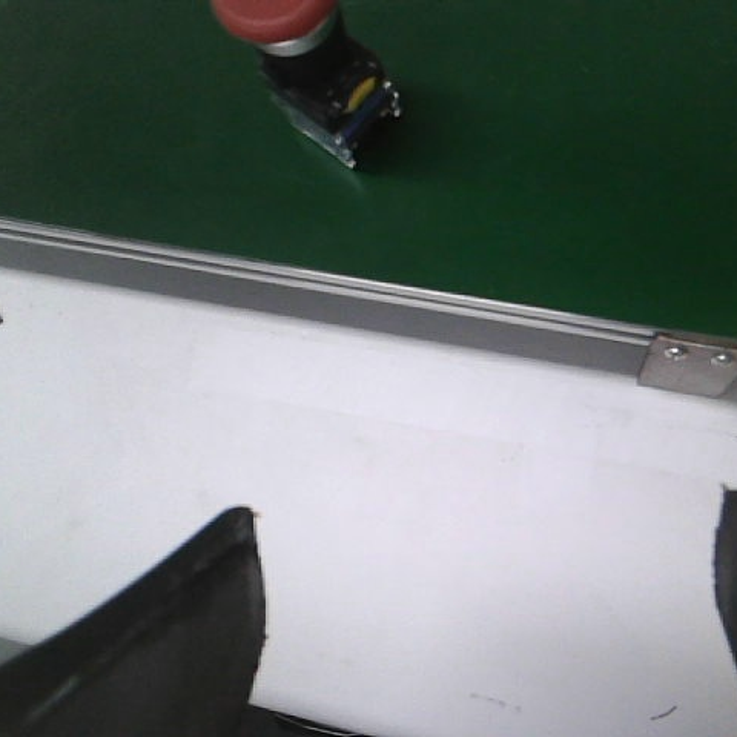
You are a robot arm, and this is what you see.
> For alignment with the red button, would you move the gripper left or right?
Left
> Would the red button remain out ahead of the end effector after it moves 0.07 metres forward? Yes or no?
Yes
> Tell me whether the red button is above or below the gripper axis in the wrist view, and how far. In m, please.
Up by 0.082 metres
